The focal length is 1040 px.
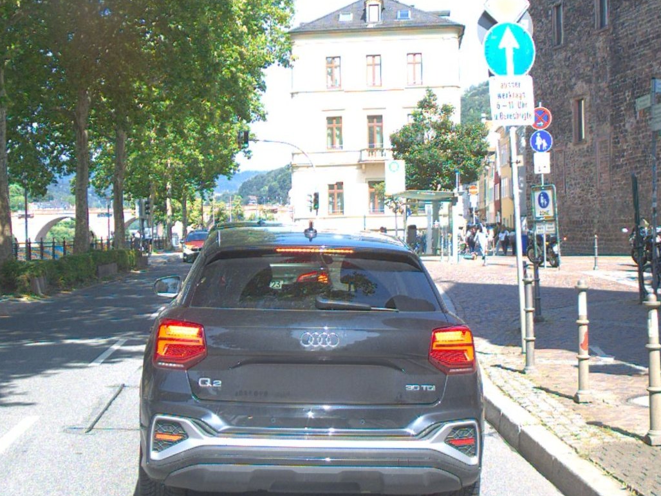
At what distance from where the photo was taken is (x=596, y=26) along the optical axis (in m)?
47.3

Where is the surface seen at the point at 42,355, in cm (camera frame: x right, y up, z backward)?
(-362, -128, -1292)

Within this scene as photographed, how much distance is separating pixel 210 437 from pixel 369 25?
65.7 metres

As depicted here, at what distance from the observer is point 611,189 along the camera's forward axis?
46209 millimetres

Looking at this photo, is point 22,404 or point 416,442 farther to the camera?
point 22,404

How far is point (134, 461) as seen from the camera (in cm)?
488

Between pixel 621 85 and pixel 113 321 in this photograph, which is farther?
pixel 621 85

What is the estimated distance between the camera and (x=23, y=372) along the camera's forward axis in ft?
37.0

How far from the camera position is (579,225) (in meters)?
49.5

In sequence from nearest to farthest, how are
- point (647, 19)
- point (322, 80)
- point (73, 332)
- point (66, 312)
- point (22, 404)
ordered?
point (22, 404) < point (73, 332) < point (66, 312) < point (647, 19) < point (322, 80)

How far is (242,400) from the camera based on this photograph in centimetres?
485

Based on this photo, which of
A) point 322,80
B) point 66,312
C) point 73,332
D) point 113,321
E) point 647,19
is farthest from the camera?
point 322,80

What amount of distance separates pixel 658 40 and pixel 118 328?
31891mm

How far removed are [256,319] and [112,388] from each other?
16.9 feet

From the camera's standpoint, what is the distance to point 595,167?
47834 mm

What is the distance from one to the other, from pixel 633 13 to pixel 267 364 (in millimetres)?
42371

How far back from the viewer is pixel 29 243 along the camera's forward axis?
4170 centimetres

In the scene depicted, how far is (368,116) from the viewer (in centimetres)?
6903

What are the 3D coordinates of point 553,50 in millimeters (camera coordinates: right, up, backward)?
(11067, 9370, -52226)

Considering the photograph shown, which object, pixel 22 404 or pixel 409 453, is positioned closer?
pixel 409 453

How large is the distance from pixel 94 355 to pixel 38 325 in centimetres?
598

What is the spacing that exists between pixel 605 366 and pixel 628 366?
0.71 feet

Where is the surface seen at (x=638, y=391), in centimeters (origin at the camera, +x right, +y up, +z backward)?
(246, -110, -846)
